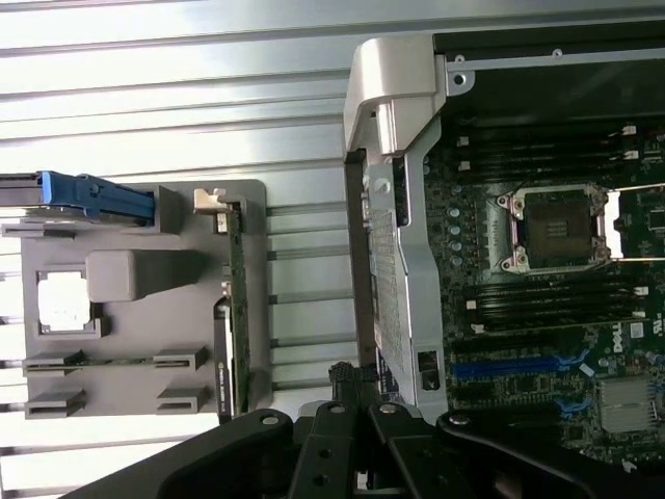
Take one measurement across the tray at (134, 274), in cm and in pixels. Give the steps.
Actual size ≈ 21.6 cm
Edge pixels: (24, 305), (267, 298)
Size in the image = √((267 − 24)² + (305 − 298)²) = 243 px
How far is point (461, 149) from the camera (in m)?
0.344
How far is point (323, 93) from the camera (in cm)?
36.7
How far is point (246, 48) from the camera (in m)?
0.365
